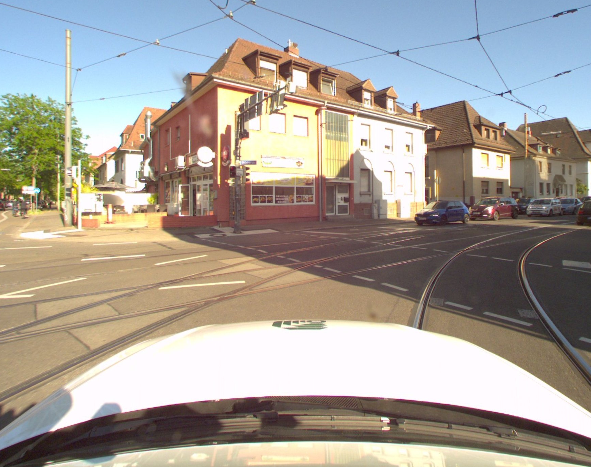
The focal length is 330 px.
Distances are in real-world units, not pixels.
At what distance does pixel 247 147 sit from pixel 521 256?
13.3 metres

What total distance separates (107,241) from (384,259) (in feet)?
36.5

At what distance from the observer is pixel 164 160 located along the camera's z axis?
81.5ft

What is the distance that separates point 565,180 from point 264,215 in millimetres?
52353

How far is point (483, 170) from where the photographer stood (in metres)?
33.6

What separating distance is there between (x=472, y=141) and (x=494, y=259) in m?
28.7

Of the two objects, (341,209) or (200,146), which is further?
(341,209)

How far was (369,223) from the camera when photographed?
2090cm

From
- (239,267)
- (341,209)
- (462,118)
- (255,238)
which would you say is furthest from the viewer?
(462,118)

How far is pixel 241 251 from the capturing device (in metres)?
9.62

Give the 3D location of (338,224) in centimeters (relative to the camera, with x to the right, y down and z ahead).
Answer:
(253, -59, 1962)

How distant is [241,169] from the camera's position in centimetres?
1746

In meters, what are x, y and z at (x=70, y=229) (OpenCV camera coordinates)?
(-12.06, -0.24, 17.69)

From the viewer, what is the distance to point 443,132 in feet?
118

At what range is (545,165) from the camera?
44.1 m

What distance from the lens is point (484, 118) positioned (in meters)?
34.6

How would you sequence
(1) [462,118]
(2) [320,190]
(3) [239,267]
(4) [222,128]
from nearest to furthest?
(3) [239,267], (4) [222,128], (2) [320,190], (1) [462,118]

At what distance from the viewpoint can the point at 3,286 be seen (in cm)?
608

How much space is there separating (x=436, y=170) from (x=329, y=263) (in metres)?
32.4

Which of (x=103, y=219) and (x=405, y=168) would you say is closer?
(x=103, y=219)

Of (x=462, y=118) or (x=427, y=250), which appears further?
(x=462, y=118)

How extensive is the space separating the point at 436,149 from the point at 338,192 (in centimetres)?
1938

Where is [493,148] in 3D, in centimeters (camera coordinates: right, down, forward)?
(2134, -912, 3469)
